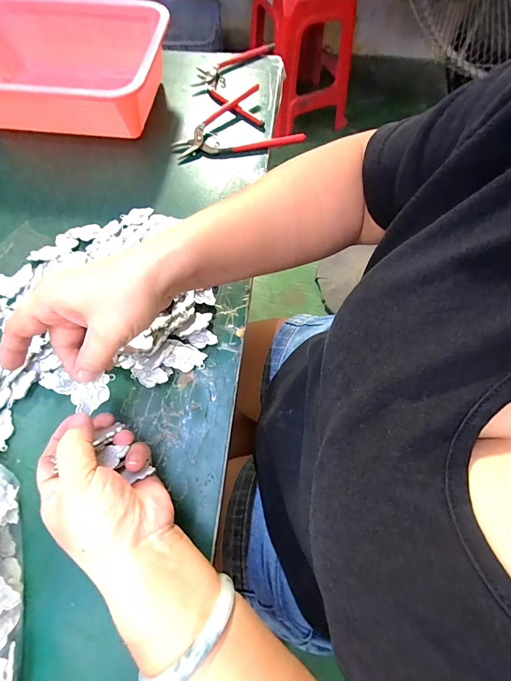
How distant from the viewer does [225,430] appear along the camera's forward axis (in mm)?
285

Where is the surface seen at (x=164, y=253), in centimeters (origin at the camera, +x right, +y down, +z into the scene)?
(-6.2, -5.9, 22.0)

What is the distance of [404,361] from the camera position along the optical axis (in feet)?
0.562

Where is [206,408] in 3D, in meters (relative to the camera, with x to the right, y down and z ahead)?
(-0.045, 0.061, 0.292)

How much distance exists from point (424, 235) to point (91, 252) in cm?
32.0

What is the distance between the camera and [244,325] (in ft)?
1.064

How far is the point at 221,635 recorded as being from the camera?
18.1 centimetres

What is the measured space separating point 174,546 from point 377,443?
0.470ft

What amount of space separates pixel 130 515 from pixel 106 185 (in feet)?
1.228

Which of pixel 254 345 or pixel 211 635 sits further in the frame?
pixel 254 345

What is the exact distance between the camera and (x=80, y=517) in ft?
0.614

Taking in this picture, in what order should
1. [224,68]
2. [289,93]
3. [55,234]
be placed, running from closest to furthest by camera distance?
1. [55,234]
2. [224,68]
3. [289,93]

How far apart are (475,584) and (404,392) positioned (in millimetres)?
80

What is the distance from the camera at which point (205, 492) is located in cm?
26.7

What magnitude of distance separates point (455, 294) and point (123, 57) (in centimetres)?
57.1

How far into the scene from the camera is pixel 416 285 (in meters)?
0.181

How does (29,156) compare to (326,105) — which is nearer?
(29,156)

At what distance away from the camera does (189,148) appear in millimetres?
408

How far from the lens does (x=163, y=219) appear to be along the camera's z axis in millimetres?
359

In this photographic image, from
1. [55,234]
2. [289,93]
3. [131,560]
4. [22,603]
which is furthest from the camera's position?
[289,93]

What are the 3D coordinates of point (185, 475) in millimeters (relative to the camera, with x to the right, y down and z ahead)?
(-59, 114, 271)

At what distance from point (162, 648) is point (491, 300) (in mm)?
248

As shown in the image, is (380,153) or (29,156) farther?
(29,156)
